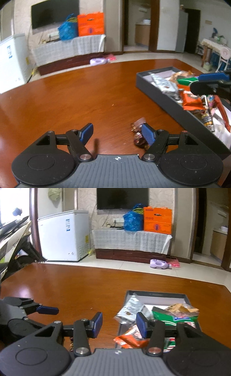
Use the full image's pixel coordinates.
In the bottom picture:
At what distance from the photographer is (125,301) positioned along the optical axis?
30.8cm

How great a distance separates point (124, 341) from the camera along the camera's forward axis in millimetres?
188

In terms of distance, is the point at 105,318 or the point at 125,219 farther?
the point at 125,219

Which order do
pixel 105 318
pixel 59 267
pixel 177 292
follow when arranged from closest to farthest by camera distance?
pixel 105 318 < pixel 177 292 < pixel 59 267

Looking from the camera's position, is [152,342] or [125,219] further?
[125,219]

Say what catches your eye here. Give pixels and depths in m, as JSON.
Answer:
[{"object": "white freezer", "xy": [64, 234], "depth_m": 1.793}, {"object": "orange box", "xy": [158, 220], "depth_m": 1.496}]

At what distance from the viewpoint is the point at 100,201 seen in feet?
6.292

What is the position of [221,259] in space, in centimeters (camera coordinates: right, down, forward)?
(255.0, -56.2, 208.8)

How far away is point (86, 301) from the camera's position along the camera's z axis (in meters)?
0.364

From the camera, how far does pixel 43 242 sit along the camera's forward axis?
199.6cm

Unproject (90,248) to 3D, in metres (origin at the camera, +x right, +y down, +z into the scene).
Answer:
(-0.502, -0.683, 2.396)

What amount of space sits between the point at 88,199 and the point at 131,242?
4.359 feet

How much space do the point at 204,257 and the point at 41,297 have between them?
3.237 m

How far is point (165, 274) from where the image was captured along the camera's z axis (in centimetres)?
155.0

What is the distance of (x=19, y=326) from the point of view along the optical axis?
126 millimetres

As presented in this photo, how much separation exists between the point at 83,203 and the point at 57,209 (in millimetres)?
728

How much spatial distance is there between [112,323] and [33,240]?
8.449 feet

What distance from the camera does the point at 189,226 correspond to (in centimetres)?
168.5
